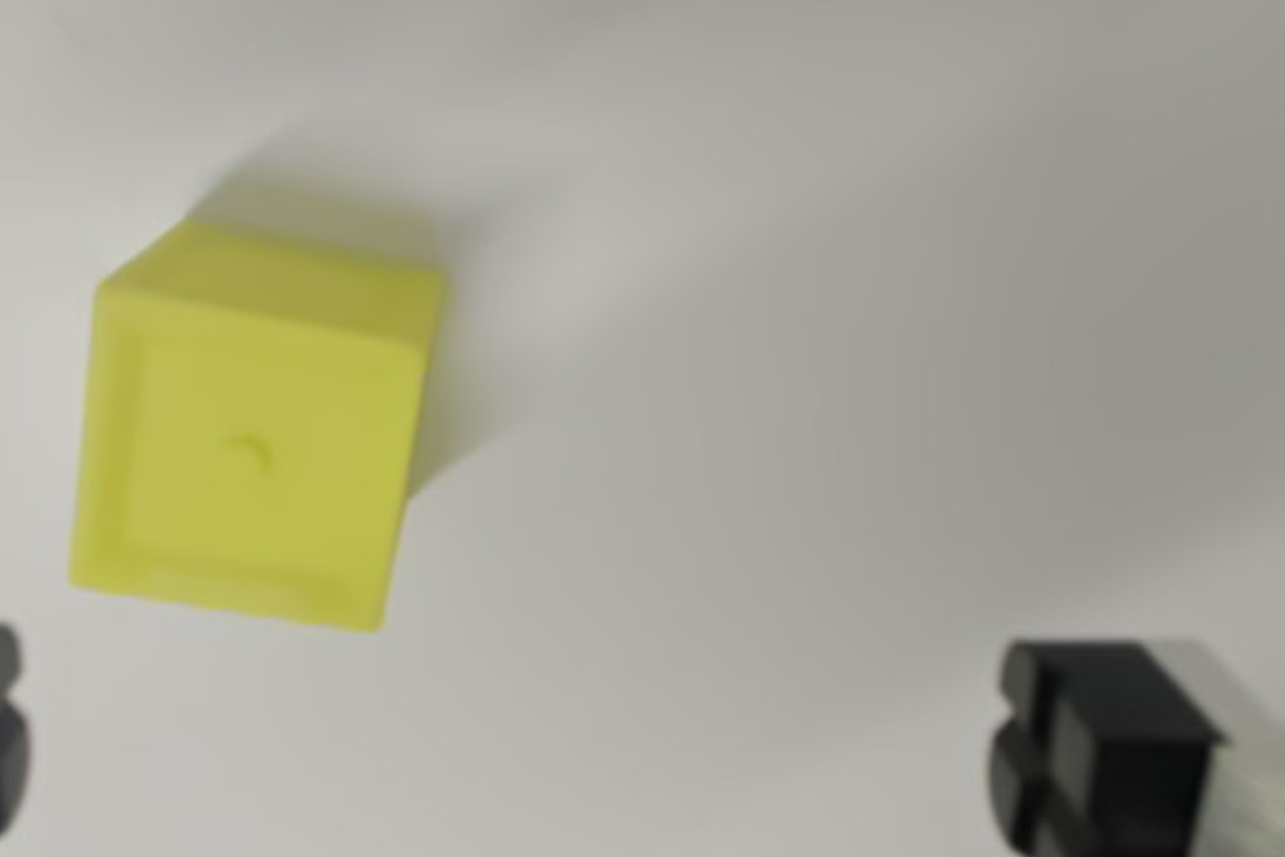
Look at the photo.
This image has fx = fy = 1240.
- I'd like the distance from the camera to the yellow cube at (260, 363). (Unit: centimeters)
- 20.5 cm
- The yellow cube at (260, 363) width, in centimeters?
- 5.4 cm
